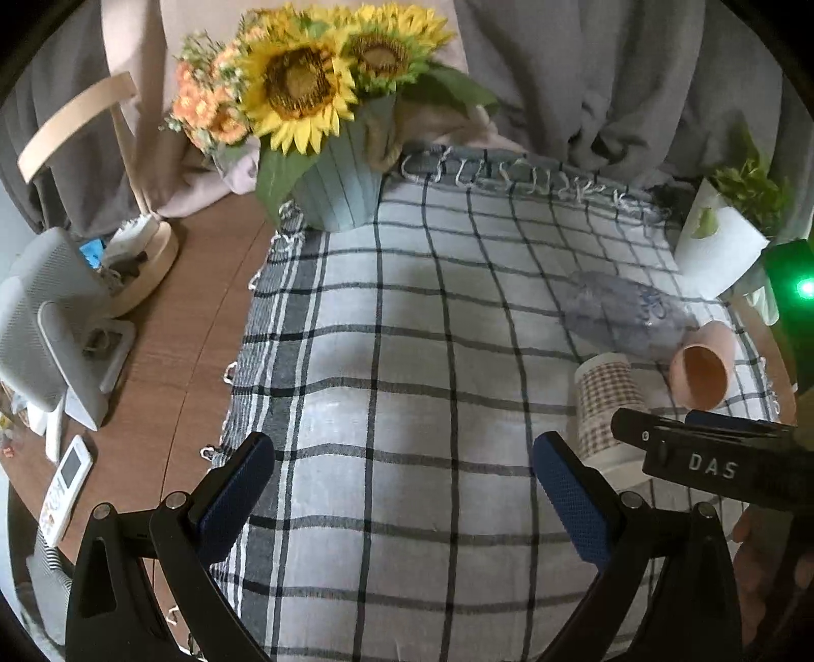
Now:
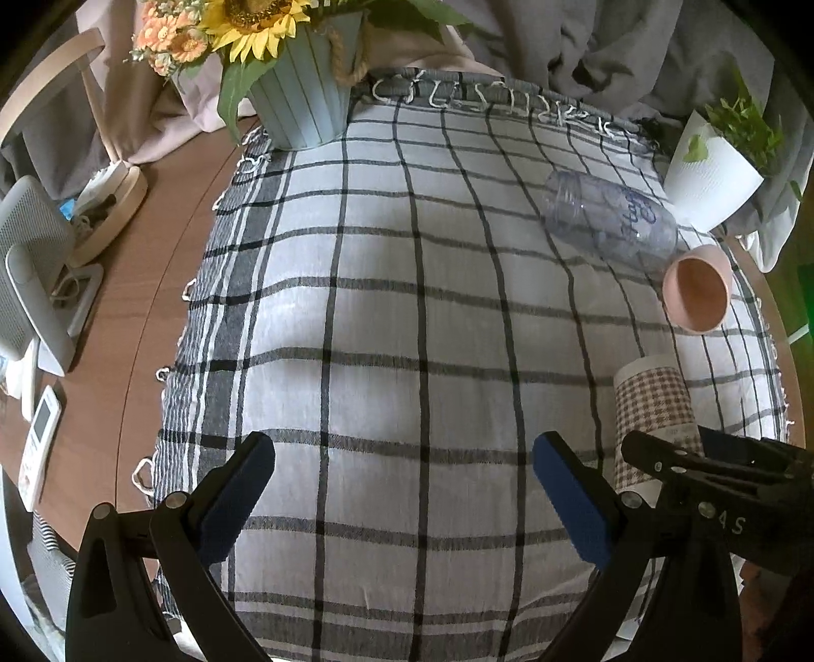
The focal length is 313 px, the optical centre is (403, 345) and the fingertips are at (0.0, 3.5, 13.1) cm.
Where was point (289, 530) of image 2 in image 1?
[333, 599]
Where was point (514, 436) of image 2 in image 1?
[529, 521]
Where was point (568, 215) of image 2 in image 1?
[586, 311]
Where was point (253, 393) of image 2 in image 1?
[301, 481]
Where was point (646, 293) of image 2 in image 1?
[654, 378]
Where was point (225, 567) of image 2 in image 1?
[270, 625]
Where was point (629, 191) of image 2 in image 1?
[642, 269]
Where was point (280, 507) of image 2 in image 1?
[326, 578]
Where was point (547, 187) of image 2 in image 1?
[568, 279]
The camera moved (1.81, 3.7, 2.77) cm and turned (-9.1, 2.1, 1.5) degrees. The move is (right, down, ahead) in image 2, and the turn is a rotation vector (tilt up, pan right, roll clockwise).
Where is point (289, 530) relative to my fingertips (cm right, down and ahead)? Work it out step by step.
Match in image 1: (333, 599)
Lens distortion: too large to triangulate
Estimated depth ≈ 15.3 cm
Right of the camera ≈ -6.8 cm
Down from the camera ≈ 10.9 cm
Offset = (right, down, depth) − fingertips = (-6.8, 10.9, 15.3) − (0.0, 3.5, 13.1) = (-6.8, 7.4, 2.2) cm
Would closing now pinch that exact spot? no
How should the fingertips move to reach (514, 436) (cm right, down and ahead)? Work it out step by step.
Match in image 1: (529, 521)
Lens distortion: too large to triangulate
Estimated depth ≈ 17.8 cm
Right of the camera ≈ 6.8 cm
Down from the camera ≈ 5.6 cm
Offset = (right, down, depth) − fingertips = (6.8, 5.6, 17.8) − (0.0, 3.5, 13.1) = (6.8, 2.1, 4.7) cm
Would closing now pinch that exact spot? no
